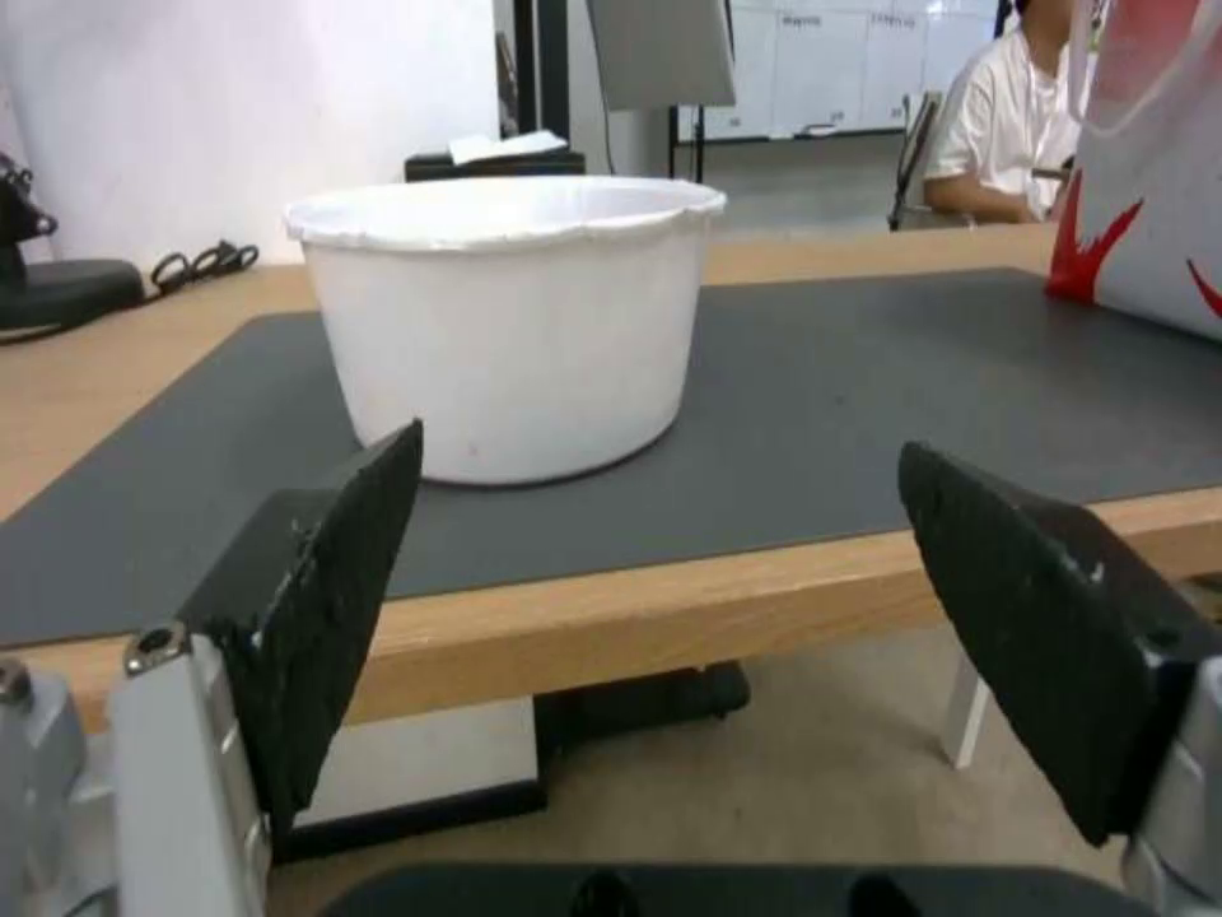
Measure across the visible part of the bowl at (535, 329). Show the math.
Real size ≈ 18.4 cm
Opposite edges: (327, 336), (693, 325)
Apparent size = √((693 - 327)² + (336 - 325)²) = 366 px
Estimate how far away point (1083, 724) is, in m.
0.08
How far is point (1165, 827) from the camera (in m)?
0.07
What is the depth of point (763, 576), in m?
0.26
